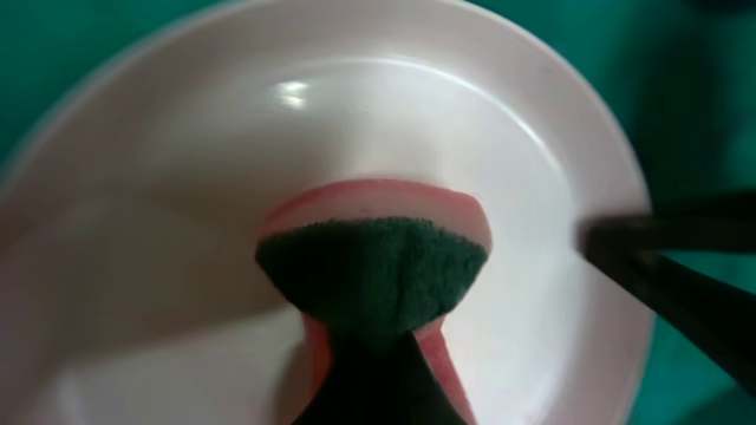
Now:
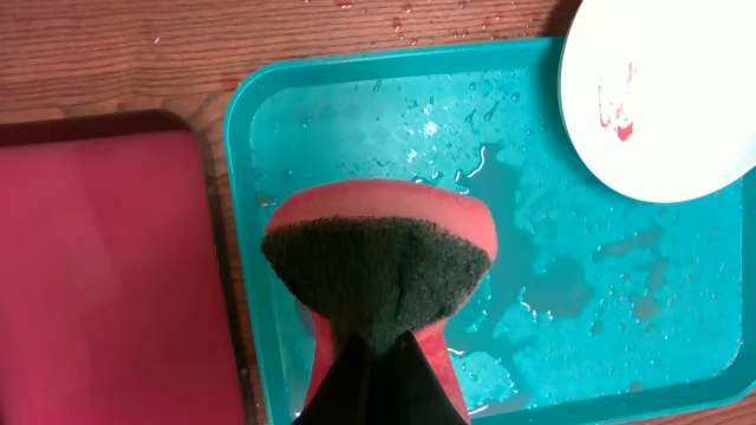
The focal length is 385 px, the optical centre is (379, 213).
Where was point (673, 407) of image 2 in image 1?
out of view
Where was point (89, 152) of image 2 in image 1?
out of view
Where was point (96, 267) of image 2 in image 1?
out of view
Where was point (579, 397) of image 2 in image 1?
[713, 390]
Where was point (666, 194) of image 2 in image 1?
out of view
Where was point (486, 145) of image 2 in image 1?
out of view
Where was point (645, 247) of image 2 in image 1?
out of view
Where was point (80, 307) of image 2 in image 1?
out of view
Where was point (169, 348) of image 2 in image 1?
out of view
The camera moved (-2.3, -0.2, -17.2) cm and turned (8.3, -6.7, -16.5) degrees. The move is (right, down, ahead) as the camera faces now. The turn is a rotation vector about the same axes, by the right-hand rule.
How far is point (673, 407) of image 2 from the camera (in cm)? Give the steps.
In image 1: out of view, so can't triangulate
Estimated depth ≈ 31.6 cm
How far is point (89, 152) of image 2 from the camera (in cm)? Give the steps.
In image 1: out of view, so can't triangulate
Estimated depth ≈ 25.9 cm
